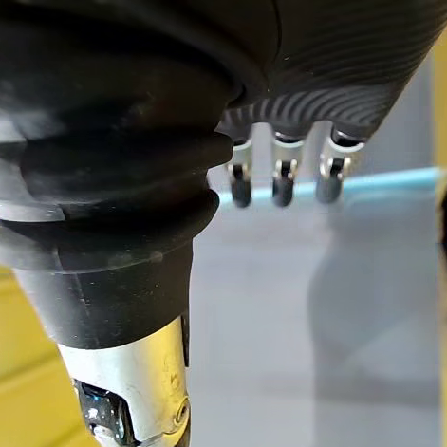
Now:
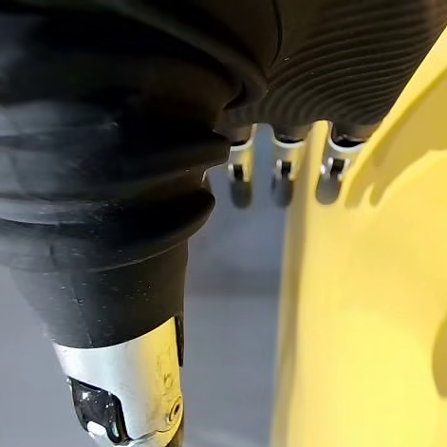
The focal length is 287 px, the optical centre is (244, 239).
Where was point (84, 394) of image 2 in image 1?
on the gripper
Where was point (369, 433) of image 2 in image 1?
out of view
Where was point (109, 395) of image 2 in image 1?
on the gripper
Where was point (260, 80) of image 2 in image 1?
on the gripper
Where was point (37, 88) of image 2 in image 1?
on the gripper
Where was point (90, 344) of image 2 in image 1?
on the gripper
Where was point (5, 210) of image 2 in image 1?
on the gripper
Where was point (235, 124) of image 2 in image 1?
on the gripper
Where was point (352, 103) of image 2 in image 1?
on the gripper
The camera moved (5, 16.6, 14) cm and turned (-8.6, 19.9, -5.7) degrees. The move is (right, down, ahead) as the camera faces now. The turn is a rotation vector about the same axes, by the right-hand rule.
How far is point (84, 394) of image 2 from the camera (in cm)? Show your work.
Match in image 1: it moves with the camera, so can't triangulate
Depth by eye ≈ 5.8 cm
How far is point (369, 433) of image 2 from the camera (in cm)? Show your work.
Match in image 1: out of view, so can't triangulate
Depth by eye ≈ 12.2 cm
